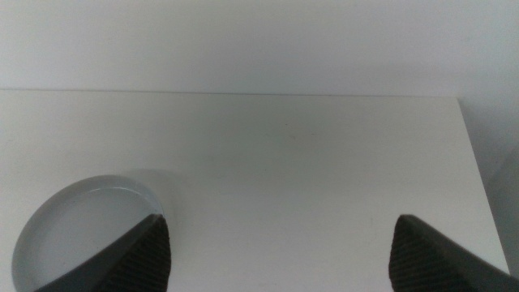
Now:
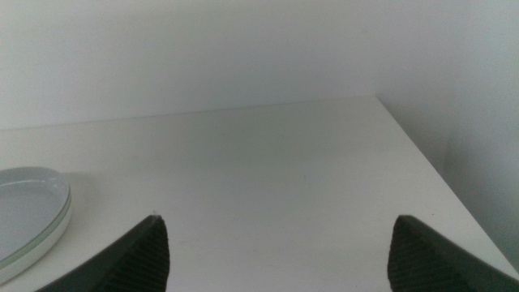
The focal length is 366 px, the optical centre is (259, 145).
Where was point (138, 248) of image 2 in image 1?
on the gripper
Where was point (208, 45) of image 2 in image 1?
[288, 42]
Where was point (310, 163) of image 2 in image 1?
[379, 201]
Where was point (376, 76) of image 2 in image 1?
[465, 83]
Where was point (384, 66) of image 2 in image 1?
[478, 75]
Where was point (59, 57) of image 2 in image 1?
[135, 40]
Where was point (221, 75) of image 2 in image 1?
[297, 69]
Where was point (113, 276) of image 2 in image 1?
on the gripper
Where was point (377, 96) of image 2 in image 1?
[460, 99]
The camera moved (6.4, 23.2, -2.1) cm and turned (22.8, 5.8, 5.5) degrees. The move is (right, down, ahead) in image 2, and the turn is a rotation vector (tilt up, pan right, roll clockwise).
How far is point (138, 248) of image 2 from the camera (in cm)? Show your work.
Match in image 1: it moves with the camera, so can't triangulate
Depth: about 9.4 cm
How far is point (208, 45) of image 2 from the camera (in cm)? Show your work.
Match in image 1: (288, 42)
Lens distortion: small
Without the rotation = (288, 42) rotated by (-22.8, -5.8, -5.5) degrees = (247, 190)
Disparity in y = 190 - 45 = 145 px
Pixels from centre = 190 - 145 = 45 px
Depth = (focal length * move down - pixels from centre * move ahead) / disparity = (366 * 23.2 - 45 * (-2.1)) / 145 = (8491.2 - (-94.5)) / 145 = 8585.7 / 145 = 59.2 cm
